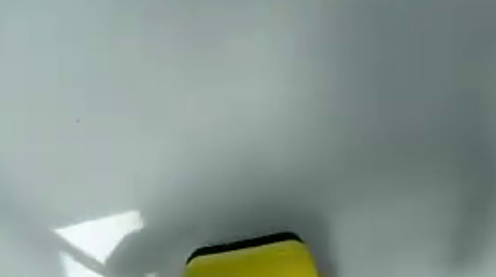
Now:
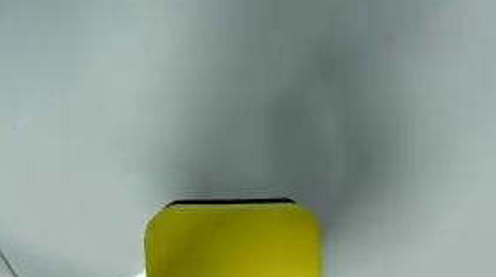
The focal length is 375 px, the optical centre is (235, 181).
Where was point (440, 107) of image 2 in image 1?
[83, 36]
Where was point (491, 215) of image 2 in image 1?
[103, 184]
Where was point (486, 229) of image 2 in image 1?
[91, 197]
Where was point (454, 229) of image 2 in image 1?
[49, 173]
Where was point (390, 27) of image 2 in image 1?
out of view
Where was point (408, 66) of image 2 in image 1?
out of view
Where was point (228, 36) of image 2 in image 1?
out of view
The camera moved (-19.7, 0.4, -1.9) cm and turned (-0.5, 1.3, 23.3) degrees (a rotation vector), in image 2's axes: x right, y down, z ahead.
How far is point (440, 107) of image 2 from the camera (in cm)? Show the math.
Match in image 1: (83, 36)
Lens distortion: too large to triangulate
Depth by eye: about 16.8 cm
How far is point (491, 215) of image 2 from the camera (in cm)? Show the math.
Match in image 1: (103, 184)
Lens distortion: too large to triangulate
Depth by eye: about 17.2 cm
